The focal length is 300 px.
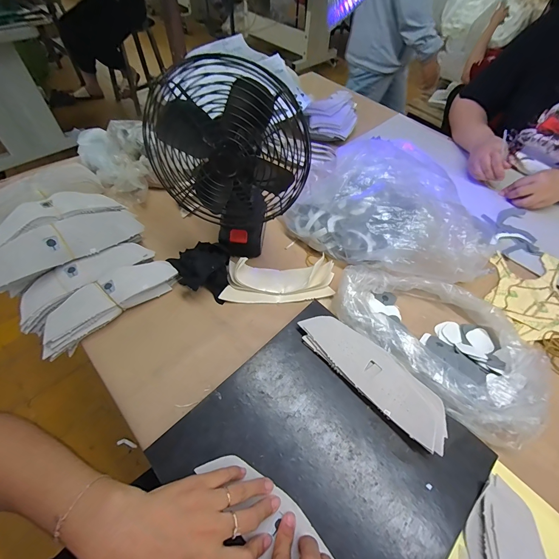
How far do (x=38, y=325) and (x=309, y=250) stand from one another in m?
0.46

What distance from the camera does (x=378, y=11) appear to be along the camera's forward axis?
3.421ft

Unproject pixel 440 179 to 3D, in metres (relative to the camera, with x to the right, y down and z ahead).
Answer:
(0.283, -0.176, 0.523)

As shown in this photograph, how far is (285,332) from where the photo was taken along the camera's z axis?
1.457ft

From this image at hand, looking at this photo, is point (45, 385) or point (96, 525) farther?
point (45, 385)

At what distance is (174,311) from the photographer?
48.9cm

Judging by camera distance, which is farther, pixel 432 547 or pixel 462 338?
pixel 462 338

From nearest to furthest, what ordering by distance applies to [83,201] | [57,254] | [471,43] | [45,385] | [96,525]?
[96,525] < [57,254] < [83,201] < [45,385] < [471,43]

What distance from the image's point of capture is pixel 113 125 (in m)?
0.58

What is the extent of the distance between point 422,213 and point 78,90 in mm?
2741

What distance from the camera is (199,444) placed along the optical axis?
1.163 ft

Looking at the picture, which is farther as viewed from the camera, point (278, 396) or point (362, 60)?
point (362, 60)

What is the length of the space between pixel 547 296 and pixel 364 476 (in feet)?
1.48

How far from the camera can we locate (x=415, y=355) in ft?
1.35

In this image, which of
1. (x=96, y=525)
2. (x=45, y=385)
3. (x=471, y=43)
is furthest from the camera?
(x=471, y=43)

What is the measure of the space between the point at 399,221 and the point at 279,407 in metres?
0.33

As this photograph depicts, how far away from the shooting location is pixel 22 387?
111.0cm

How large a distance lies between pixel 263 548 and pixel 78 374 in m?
1.14

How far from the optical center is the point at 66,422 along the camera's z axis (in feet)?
3.60

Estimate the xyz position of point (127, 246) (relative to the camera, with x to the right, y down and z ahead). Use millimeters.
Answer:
(-258, -57, 507)

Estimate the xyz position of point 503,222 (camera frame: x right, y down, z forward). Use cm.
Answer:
(47.6, -12.0, 63.3)

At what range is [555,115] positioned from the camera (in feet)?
2.09

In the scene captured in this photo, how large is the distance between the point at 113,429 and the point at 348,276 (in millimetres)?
1042
